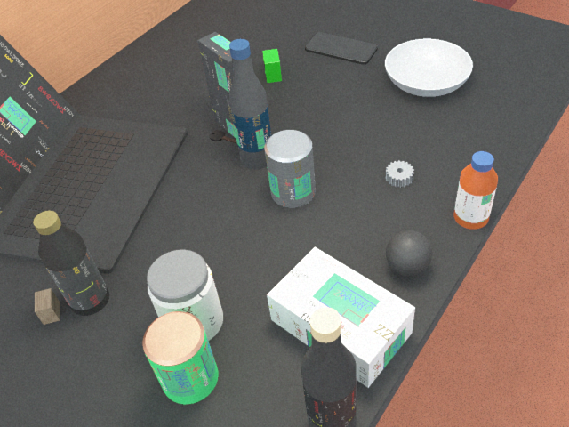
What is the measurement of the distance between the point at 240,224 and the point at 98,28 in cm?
58.4

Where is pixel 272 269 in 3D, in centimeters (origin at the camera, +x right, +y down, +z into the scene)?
(-1.8, 8.4, 94.9)

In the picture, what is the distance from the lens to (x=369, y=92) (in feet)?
3.98

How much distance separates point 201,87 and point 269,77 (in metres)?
0.14

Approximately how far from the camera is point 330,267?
862 millimetres

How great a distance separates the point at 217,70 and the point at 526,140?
55.0cm

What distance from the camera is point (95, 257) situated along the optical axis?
978 millimetres

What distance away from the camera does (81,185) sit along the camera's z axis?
108.7 cm

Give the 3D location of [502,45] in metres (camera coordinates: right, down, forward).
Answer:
(0.450, -0.345, 1.281)

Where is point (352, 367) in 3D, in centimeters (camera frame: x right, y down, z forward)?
(7.2, 16.4, 66.7)

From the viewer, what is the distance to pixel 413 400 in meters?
1.65

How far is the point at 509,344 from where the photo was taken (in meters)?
1.73

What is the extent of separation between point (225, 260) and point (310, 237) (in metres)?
0.14

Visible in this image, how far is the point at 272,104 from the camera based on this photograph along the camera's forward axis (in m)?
1.21

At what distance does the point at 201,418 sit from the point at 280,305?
173 mm

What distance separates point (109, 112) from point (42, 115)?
130 millimetres

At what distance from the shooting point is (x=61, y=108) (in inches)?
46.78

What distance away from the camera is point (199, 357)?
2.474 ft
